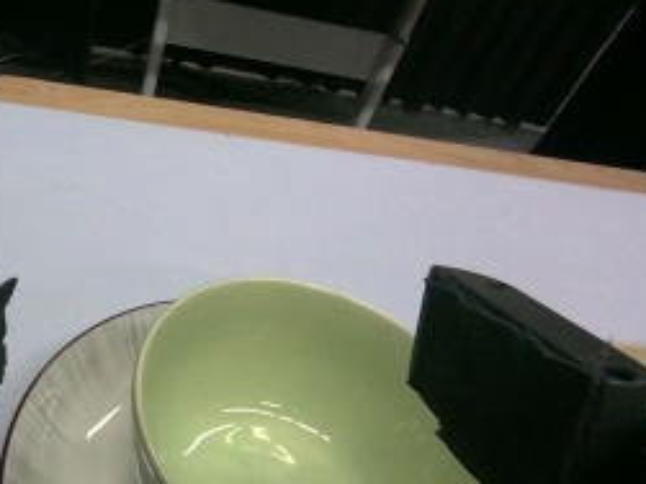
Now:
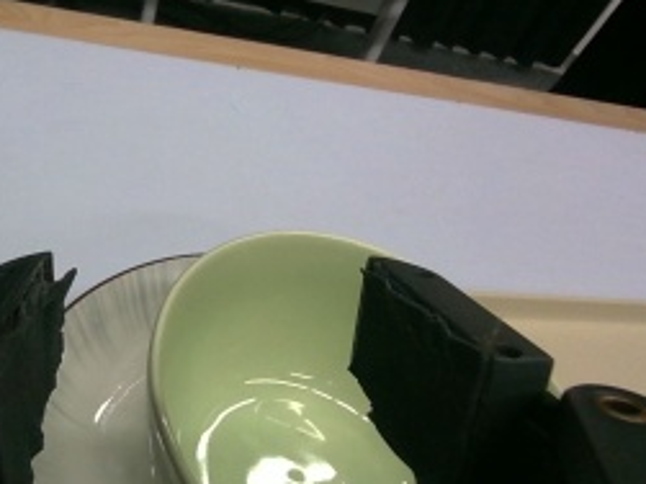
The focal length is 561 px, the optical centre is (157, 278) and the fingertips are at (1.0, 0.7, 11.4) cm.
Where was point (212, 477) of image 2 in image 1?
out of view
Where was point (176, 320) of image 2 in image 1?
[158, 351]
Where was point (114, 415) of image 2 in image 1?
[106, 439]
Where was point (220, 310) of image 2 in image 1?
[198, 343]
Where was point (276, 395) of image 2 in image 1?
[252, 422]
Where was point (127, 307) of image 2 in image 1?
[120, 345]
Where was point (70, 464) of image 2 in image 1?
[66, 482]
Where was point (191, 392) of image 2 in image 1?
[172, 417]
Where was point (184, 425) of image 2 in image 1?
[166, 447]
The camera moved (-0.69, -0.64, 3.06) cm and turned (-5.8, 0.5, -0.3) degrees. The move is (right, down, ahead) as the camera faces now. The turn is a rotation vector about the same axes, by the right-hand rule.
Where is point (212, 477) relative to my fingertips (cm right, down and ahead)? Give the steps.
In image 1: out of view, so can't triangulate
Depth by eye ≈ 18.6 cm
Right of the camera = (x - centre x) × depth / focal length = (212 - 157) × 18.6 / 561 = 1.8 cm
Down from the camera = (y - centre y) × depth / focal length = (477 - 278) × 18.6 / 561 = 6.6 cm
Offset = (right, down, depth) - fingertips = (1.8, 6.6, 18.6) - (1.0, 0.7, 11.4) = (0.8, 5.9, 7.2) cm
Is that point where the fingertips would close? no
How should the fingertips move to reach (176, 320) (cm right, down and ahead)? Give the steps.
In image 1: (158, 351)
Lens distortion: small
With the camera's turn undone = (158, 351) rotated by (5.8, -0.5, 0.3) degrees = (153, 294)
Disparity in y = 294 - 320 = -26 px
Pixels from centre = 294 - 278 = 16 px
Depth = (focal length × move down - pixels from centre × move ahead) / disparity = (561 × (-0.64) - 16 × 3.06) / (-26) = (-359.04 - 48.96) / (-26) = -408 / (-26) = 15.7 cm
Right of the camera = (x - centre x) × depth / focal length = (176 - 157) × 15.7 / 561 = 0.5 cm
Down from the camera = (y - centre y) × depth / focal length = (320 - 278) × 15.7 / 561 = 1.2 cm
Offset = (right, down, depth) - fingertips = (0.5, 1.2, 15.7) - (1.0, 0.7, 11.4) = (-0.5, 0.5, 4.3) cm
Is that point where the fingertips would close? no
